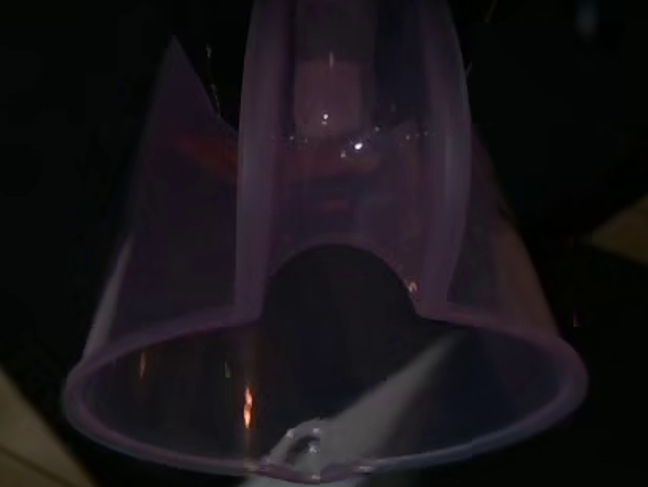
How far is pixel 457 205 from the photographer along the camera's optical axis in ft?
0.244

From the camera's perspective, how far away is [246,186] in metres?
0.072

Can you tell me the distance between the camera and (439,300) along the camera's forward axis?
3.13 inches

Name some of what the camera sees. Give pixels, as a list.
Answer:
- purple cup (317, 297)

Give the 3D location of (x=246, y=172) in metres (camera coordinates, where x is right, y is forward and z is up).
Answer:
(-0.009, 0.071, 0.008)

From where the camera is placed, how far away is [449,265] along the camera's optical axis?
77 millimetres

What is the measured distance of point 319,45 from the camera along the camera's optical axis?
7.5cm

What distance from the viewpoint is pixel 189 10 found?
0.216 feet

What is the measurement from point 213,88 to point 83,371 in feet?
0.165

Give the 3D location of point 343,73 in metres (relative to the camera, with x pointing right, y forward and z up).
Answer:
(0.002, 0.076, 0.021)

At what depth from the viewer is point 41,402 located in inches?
26.12

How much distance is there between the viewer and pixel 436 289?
0.258 feet

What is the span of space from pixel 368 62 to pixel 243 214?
0.94 inches
